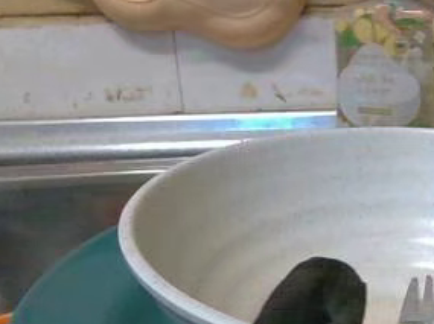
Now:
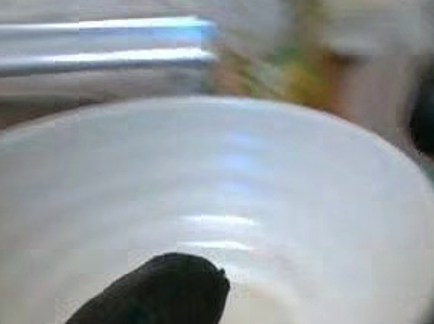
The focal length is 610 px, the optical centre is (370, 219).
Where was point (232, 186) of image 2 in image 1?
[427, 210]
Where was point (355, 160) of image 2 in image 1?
out of view
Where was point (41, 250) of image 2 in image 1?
[259, 256]
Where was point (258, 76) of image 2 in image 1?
hidden
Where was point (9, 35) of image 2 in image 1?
[143, 125]
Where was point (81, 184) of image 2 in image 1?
[292, 200]
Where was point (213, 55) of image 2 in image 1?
hidden
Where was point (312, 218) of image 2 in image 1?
out of view
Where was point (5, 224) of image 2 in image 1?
[232, 226]
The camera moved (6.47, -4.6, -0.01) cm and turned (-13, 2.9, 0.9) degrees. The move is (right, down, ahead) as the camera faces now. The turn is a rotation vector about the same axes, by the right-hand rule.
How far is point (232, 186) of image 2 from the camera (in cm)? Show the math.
Match in image 1: (427, 210)
Lens distortion: small
Corrected for the turn = (427, 210) rotated by (13, -2.9, -0.9) degrees = (396, 68)
Disparity in x = 396 - 232 = 164 px
Pixels from centre = 396 - 370 = 26 px
Depth = (focal length * move right - pixels from centre * move ahead) / disparity = (610 * 6.47 - 26 * (-0.01)) / 164 = (3946.7 - (-0.26)) / 164 = 3946.96 / 164 = 24.1 cm
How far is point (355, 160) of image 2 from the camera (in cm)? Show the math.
Match in image 1: out of view, so can't triangulate
Estimated depth ~ 21.3 cm
